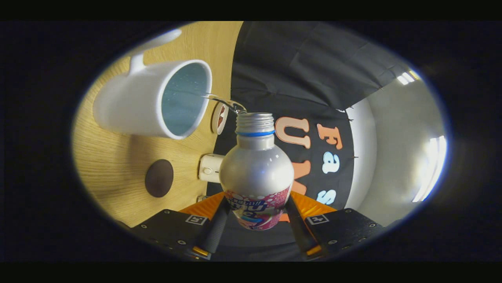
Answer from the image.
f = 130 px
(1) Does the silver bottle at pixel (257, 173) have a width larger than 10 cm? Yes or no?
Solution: no
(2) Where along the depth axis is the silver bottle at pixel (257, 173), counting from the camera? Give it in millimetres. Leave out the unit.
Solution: 88
